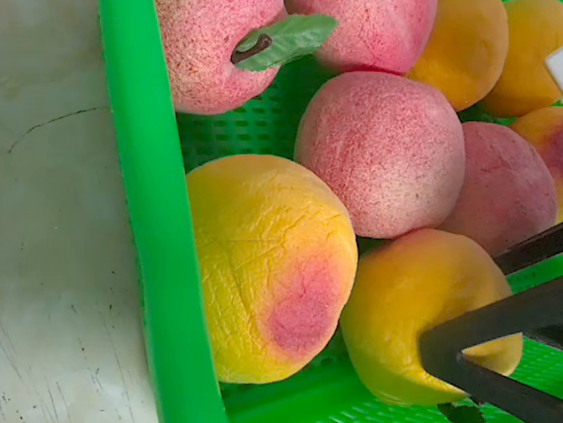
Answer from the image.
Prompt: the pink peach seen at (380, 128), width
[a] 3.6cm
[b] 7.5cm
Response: [b] 7.5cm

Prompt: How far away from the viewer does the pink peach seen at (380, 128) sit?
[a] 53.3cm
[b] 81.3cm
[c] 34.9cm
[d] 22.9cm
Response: [d] 22.9cm

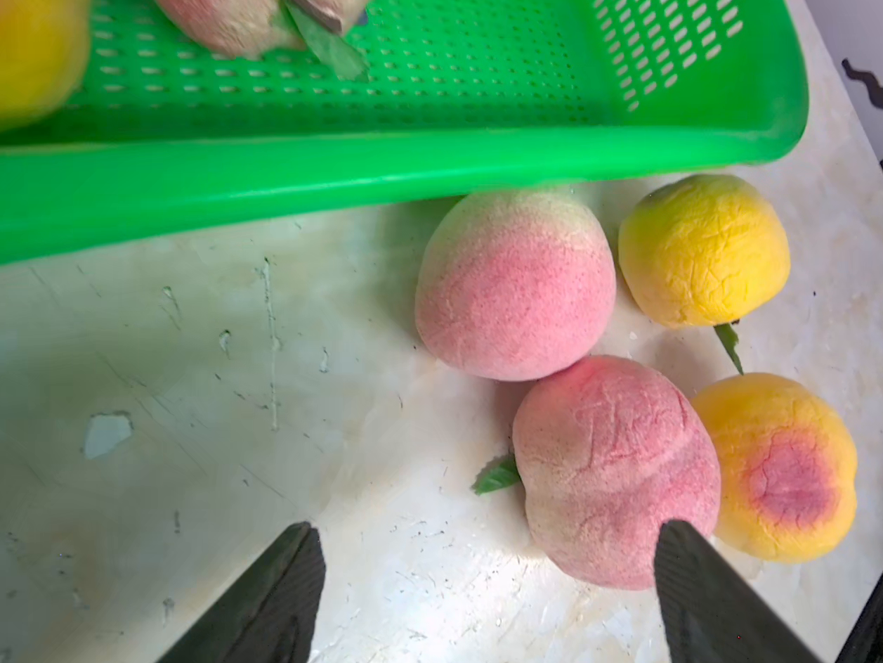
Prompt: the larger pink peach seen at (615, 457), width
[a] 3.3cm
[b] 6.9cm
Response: [b] 6.9cm

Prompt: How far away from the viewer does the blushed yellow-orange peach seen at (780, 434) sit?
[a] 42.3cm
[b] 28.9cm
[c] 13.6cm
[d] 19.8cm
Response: [d] 19.8cm

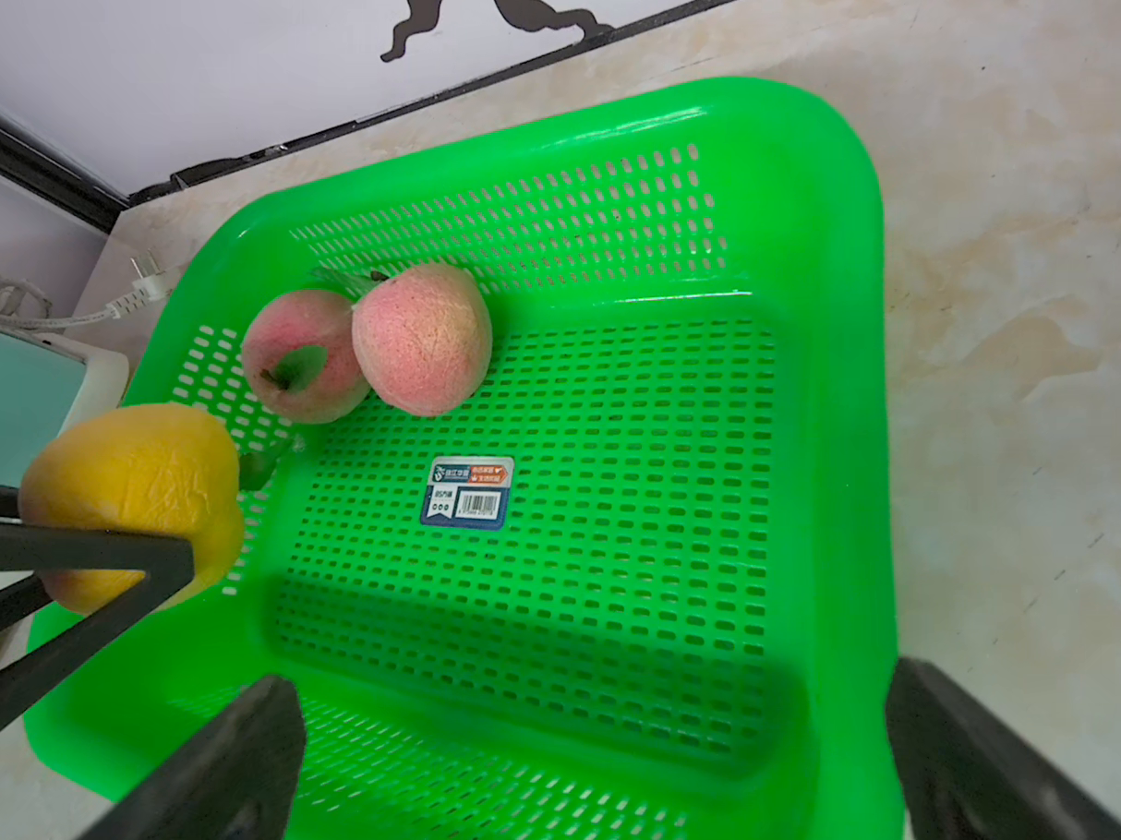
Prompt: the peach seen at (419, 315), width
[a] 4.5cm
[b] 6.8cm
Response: [b] 6.8cm

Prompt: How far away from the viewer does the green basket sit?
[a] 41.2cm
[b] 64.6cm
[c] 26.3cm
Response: [c] 26.3cm

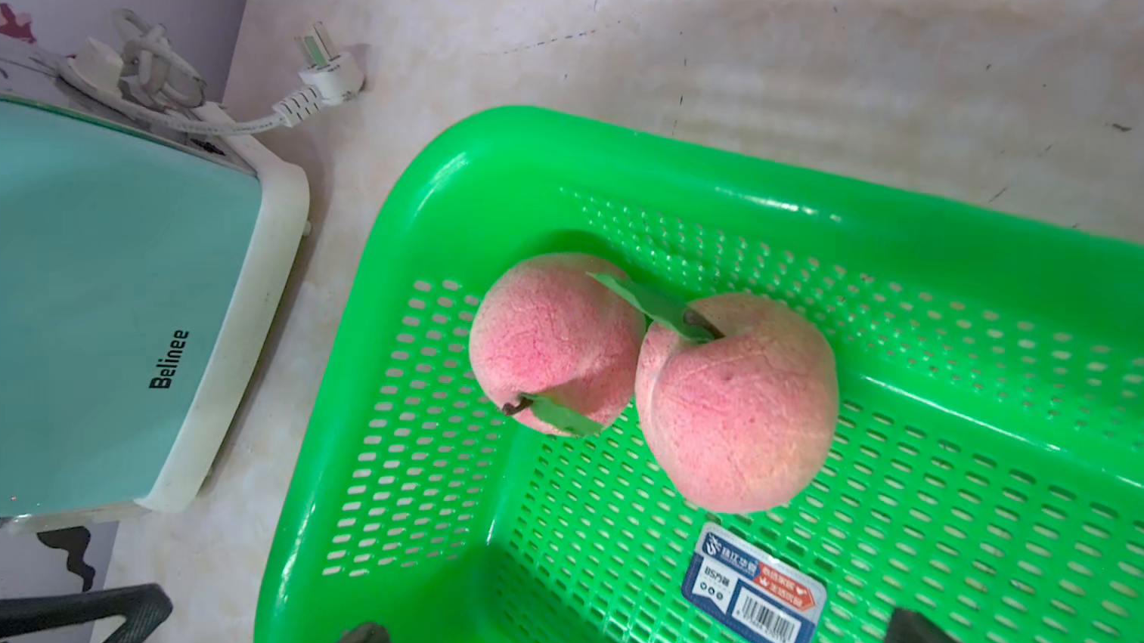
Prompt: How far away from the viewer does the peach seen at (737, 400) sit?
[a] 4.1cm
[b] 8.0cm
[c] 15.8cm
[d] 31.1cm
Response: [c] 15.8cm

